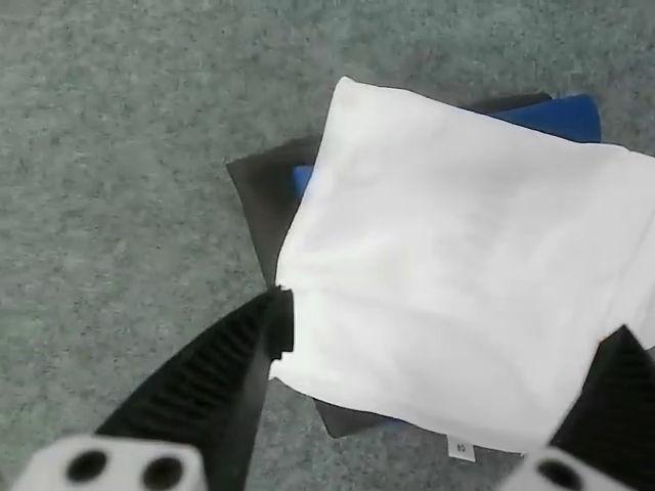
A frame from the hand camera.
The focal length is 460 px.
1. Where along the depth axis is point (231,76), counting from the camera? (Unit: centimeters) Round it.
~26 cm
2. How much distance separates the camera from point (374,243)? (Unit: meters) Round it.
~0.21 m
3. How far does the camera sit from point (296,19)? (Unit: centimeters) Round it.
~26 cm
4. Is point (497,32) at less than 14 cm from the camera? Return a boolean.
false
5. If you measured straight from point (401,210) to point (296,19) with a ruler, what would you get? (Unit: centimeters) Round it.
~13 cm
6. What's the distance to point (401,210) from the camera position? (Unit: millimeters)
~211 mm
